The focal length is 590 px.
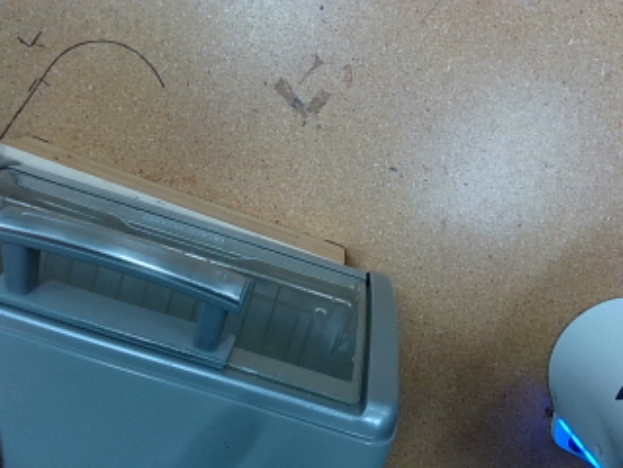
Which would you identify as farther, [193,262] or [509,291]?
[509,291]

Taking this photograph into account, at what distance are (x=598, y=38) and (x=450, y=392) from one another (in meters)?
0.341

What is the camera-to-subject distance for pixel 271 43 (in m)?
0.517

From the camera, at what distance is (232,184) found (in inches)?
21.31

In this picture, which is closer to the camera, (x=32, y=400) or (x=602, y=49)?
(x=32, y=400)

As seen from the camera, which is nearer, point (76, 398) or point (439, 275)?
point (76, 398)

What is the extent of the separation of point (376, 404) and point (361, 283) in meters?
0.144

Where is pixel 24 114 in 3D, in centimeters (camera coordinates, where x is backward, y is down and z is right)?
(-53.8, -10.6, -26.7)

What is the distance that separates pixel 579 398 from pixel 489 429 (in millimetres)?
101

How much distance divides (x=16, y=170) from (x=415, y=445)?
430mm

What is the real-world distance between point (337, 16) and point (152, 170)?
213 mm

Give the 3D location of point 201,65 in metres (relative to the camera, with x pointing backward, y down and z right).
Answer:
(-0.523, -0.147, -0.105)

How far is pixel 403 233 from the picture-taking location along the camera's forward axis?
0.543 metres

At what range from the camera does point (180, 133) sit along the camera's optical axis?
0.535 m

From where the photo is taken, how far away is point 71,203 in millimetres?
458

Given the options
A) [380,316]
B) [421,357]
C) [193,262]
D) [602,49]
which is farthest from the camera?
[421,357]

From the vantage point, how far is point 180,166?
0.541 m

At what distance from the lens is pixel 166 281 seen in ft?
0.954

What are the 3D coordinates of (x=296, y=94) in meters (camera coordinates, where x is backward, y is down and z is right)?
(-0.524, -0.122, -0.022)

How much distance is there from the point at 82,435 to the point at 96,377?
34 mm

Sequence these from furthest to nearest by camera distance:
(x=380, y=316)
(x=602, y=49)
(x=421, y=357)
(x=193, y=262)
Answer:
(x=421, y=357) → (x=602, y=49) → (x=380, y=316) → (x=193, y=262)

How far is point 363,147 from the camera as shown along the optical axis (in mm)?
530

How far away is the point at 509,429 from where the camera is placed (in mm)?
573
